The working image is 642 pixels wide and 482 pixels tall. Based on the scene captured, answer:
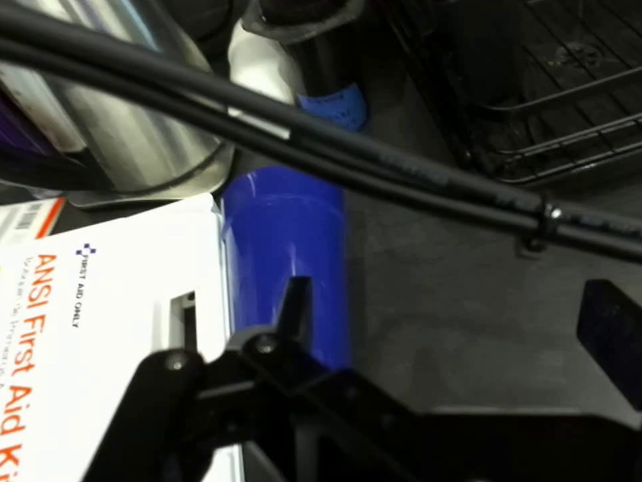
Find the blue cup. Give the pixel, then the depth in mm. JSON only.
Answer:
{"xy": [283, 247], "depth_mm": 298}

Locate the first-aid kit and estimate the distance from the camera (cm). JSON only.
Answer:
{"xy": [89, 341], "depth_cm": 29.9}

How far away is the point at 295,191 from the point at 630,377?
0.22m

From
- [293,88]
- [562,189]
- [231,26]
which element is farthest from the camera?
[231,26]

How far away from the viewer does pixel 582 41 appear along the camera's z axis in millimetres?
421

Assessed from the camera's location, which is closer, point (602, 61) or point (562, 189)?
point (562, 189)

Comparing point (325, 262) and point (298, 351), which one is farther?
point (325, 262)

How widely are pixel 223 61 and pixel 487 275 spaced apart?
13.66 inches

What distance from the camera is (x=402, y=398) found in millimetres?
302

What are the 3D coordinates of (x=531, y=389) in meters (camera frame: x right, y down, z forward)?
(0.127, 0.089, 0.287)

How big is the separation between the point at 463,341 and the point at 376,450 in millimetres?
255

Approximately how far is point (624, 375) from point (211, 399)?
4.31 inches

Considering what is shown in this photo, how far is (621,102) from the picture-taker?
1.181 ft

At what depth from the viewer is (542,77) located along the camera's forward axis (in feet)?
1.33

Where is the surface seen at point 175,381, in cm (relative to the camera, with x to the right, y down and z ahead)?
(-2.9, 2.8, 10.1)

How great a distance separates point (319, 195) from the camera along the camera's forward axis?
1.052 feet

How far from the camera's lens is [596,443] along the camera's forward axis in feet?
0.28

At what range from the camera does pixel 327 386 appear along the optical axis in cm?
9.2

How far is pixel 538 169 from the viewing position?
1.082ft
